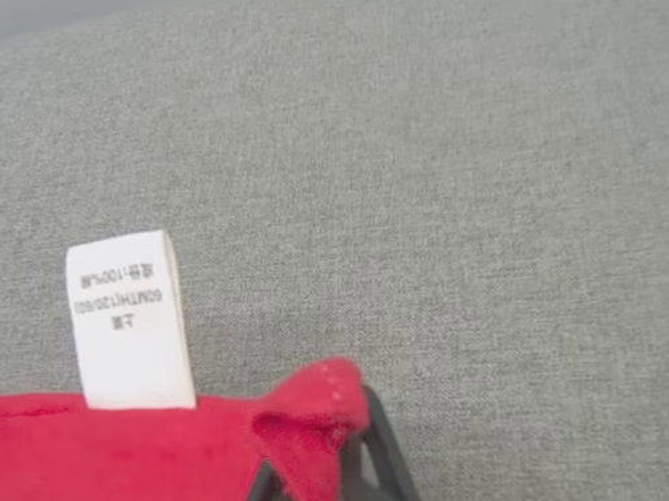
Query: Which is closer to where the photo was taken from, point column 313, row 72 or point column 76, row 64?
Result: Point column 313, row 72 is in front.
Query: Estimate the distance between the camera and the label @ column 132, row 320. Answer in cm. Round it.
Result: I'd say 12 cm.
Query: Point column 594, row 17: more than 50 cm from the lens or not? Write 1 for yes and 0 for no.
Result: 0
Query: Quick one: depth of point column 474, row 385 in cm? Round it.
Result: 15 cm.
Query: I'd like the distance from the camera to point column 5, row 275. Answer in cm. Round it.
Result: Close to 21 cm.
